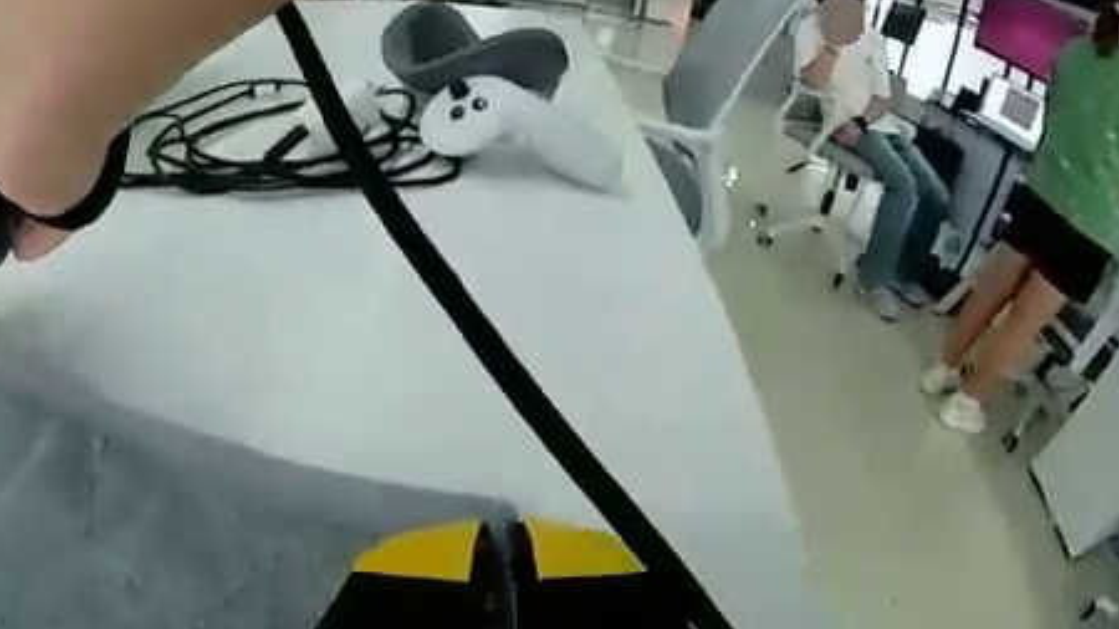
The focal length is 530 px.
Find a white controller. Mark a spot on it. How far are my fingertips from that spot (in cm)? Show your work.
Where the fingertips would meet: pixel (515, 487), depth ~ 12.4 cm
White controller: pixel (478, 113), depth ~ 32.1 cm
Ahead = object depth - fingertip depth = 32.1 - 12.4 = 19.7 cm
Right of the fingertips ~ -2.7 cm
Down from the fingertips ~ -15.8 cm
Distance = sqrt(ahead**2 + right**2 + down**2) = sqrt(19.7**2 + (-2.7)**2 + (-15.8)**2) = 25.4 cm
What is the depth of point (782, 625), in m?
0.117
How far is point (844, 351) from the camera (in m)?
1.625
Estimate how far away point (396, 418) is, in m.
0.167
